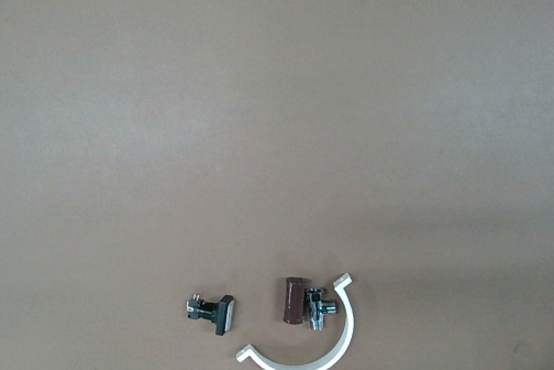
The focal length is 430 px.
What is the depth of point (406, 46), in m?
0.549
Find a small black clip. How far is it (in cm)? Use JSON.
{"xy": [214, 313], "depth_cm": 59.5}
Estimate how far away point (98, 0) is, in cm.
55.7
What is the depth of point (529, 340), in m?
0.605
